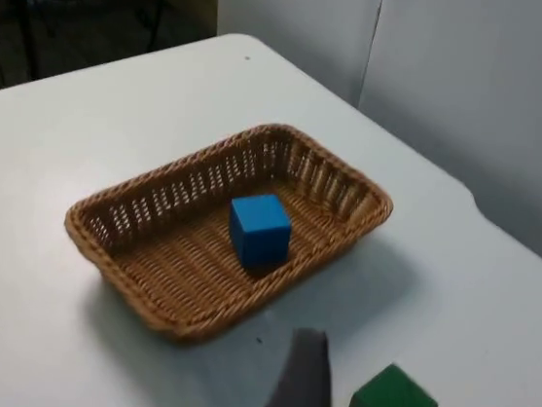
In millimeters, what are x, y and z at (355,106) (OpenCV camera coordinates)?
(136, -156, 956)

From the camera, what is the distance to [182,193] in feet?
2.12

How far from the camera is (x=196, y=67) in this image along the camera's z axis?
91.5 centimetres

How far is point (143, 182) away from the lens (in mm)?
608

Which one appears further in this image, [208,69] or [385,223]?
[208,69]

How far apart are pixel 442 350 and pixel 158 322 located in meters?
0.28

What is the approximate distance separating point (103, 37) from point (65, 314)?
2158 millimetres

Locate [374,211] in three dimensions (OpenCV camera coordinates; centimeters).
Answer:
(10.7, 0.9, 61.6)

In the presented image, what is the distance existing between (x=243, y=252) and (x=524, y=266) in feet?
1.06

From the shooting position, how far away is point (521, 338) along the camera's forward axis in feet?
1.95

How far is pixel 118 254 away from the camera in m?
0.61

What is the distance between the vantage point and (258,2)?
1065 mm

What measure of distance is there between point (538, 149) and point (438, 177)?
4.82 inches

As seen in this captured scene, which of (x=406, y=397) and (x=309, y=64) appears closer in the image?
(x=406, y=397)

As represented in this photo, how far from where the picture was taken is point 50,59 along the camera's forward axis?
2325 mm

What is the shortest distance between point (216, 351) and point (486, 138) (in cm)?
46.0

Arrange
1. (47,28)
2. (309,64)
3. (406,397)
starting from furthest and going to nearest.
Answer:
(47,28) > (309,64) > (406,397)

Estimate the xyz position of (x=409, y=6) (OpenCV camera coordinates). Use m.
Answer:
(0.185, -0.263, 0.800)

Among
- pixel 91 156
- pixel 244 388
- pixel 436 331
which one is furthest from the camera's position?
pixel 91 156

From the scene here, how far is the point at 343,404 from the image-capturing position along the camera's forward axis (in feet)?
1.70

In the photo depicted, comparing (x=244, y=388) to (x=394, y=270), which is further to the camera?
(x=394, y=270)

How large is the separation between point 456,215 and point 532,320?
0.526 ft

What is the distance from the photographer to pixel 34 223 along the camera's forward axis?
63.8 centimetres
